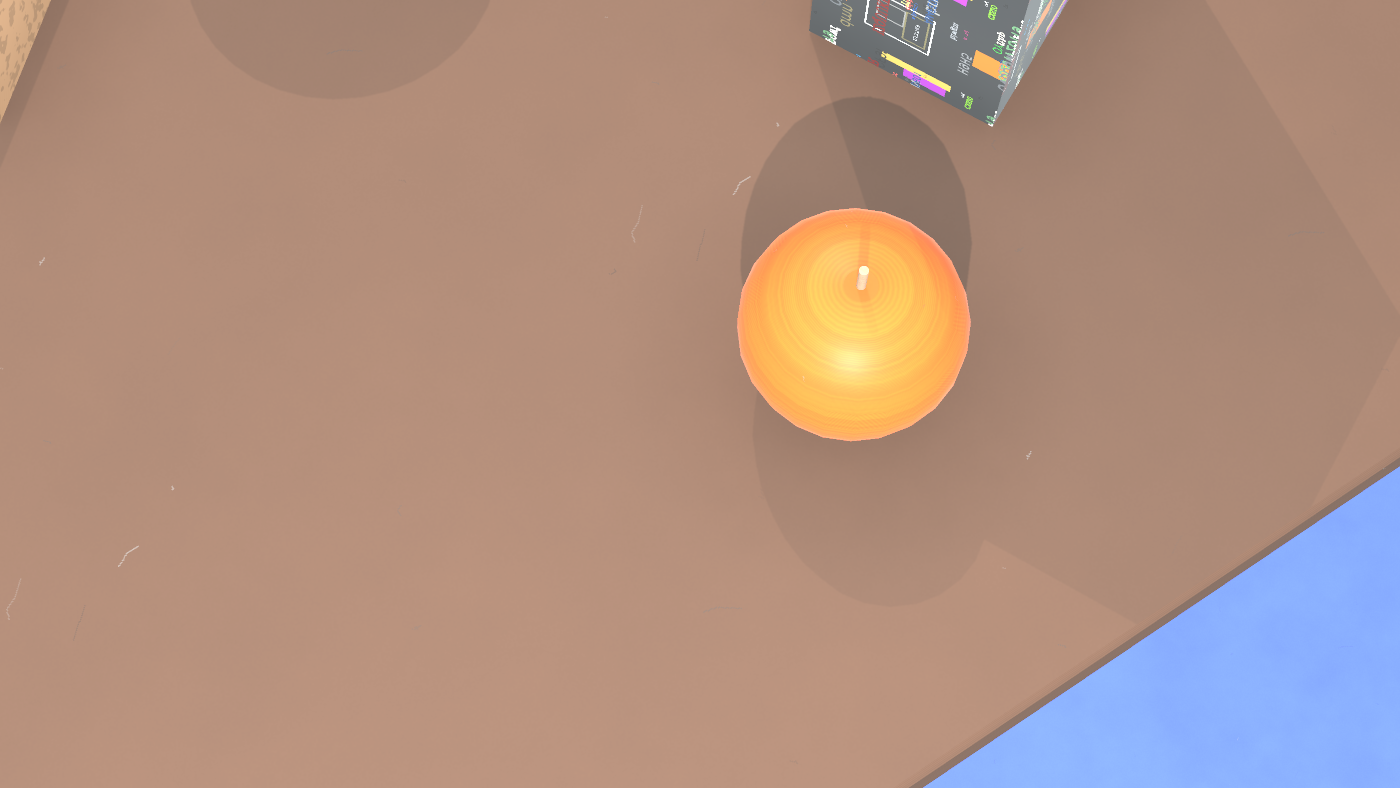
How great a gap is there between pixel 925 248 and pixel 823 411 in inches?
1.95

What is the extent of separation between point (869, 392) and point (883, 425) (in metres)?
0.014

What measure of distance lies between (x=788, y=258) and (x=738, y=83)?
0.297 ft

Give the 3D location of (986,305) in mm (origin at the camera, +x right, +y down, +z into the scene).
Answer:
(79, -25, 638)

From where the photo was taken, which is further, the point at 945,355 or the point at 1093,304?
the point at 1093,304

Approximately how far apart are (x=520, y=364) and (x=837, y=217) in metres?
0.100

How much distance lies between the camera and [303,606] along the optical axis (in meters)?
0.609

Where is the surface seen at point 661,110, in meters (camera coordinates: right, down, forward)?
(-0.011, -0.081, 0.657)

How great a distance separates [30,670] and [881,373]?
0.236 metres

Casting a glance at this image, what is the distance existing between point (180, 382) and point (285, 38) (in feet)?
0.352

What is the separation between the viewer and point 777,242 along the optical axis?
598 mm

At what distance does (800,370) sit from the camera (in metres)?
0.583

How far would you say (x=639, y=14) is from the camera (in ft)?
2.187

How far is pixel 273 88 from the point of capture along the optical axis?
658mm

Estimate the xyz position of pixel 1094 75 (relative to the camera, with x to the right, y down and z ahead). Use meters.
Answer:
(0.113, -0.091, 0.661)

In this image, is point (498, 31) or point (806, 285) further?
point (498, 31)

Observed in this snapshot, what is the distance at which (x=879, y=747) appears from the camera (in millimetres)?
598

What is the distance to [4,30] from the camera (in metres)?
0.640

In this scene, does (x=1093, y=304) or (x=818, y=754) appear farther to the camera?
(x=1093, y=304)

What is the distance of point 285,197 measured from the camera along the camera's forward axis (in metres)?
0.647

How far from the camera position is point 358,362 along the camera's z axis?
2.071ft
